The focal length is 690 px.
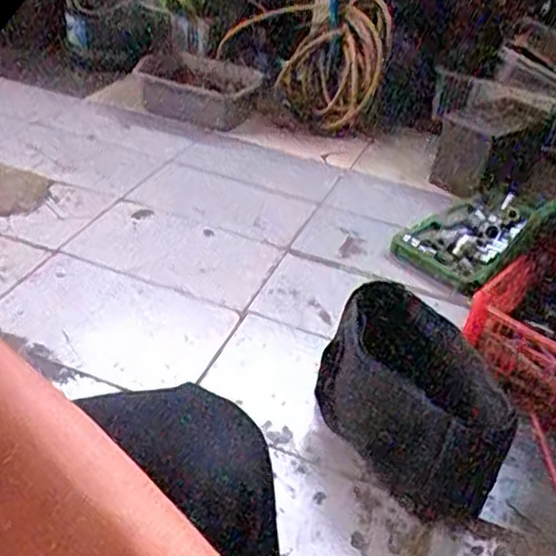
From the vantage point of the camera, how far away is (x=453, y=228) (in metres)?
1.521

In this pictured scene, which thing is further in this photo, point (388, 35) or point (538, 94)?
point (388, 35)

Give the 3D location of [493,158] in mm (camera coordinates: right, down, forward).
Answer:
(508, -282, 1634)

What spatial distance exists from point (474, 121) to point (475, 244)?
43.7cm

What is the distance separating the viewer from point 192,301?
50.31 inches

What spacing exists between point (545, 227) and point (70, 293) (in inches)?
37.87

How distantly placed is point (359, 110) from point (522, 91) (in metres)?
0.488

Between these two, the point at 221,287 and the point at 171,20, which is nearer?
the point at 221,287

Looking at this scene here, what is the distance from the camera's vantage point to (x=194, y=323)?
1216 millimetres

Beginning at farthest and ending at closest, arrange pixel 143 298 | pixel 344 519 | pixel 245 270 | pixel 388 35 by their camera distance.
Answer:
1. pixel 388 35
2. pixel 245 270
3. pixel 143 298
4. pixel 344 519

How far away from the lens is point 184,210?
4.982 ft

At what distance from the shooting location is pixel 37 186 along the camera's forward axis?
58.95 inches

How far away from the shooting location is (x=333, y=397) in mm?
1043

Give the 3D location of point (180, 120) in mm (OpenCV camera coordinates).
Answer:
(-254, -410, 1797)

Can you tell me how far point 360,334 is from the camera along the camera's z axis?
101.8 centimetres

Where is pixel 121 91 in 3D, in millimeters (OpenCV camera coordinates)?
(-418, -498, 1839)

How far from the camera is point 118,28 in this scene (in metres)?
1.908

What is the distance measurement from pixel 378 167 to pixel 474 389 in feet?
3.252

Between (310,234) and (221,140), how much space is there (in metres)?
0.464

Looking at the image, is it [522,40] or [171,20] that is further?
[171,20]

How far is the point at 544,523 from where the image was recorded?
98.1cm

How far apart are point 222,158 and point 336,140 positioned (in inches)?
15.52

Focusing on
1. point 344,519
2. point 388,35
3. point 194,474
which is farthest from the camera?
point 388,35
